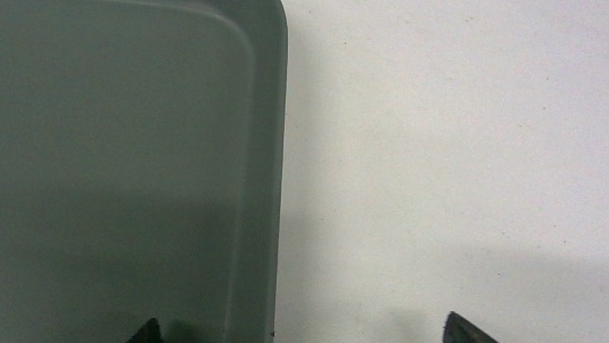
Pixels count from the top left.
Question: The tray at pixel (54, 152): nearer than 15 centimetres to the end effector's fingertips?
A. Yes
B. No
Answer: A. Yes

